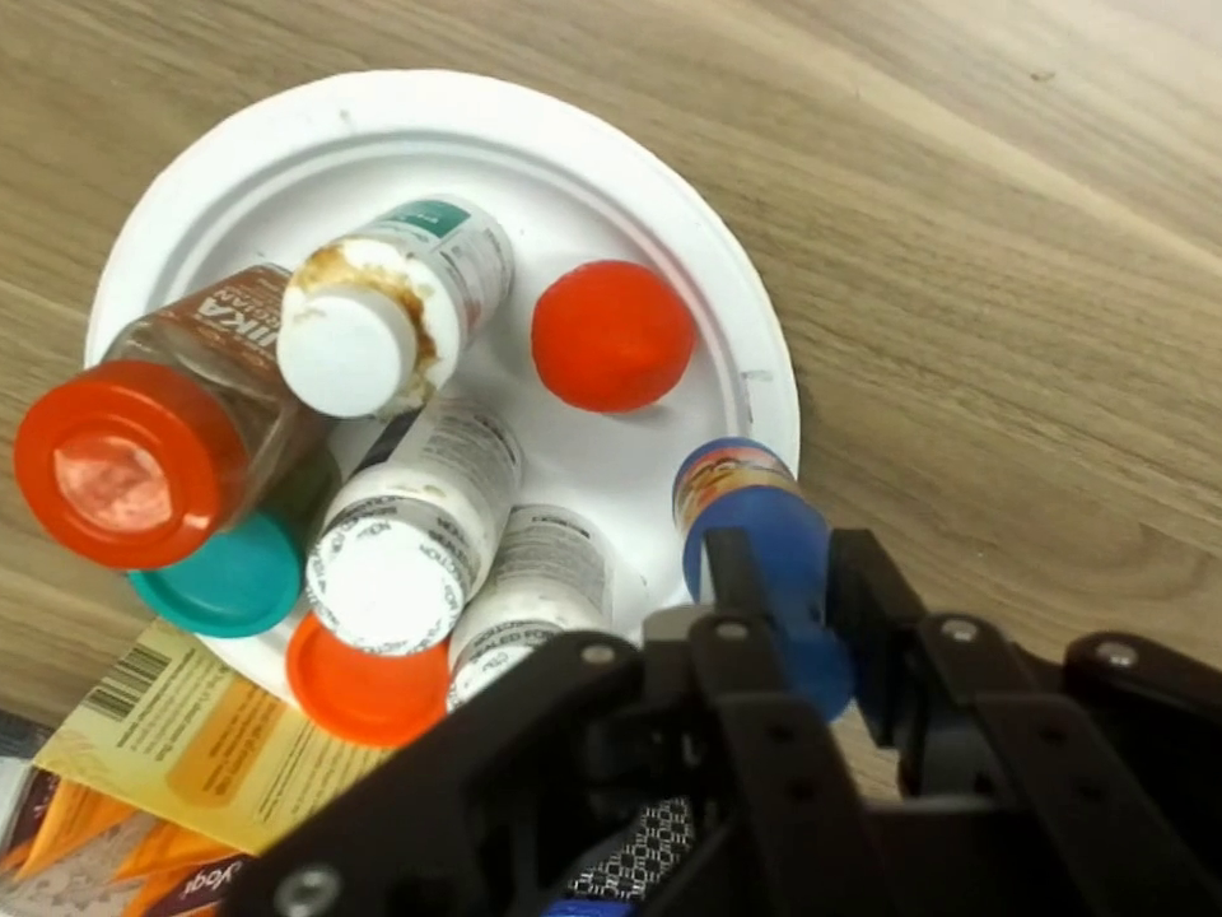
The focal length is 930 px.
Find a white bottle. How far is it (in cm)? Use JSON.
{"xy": [391, 301], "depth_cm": 20.0}
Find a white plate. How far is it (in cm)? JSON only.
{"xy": [373, 138], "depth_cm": 25.6}
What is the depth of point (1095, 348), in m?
0.284
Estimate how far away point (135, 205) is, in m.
0.280
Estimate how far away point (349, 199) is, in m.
0.271
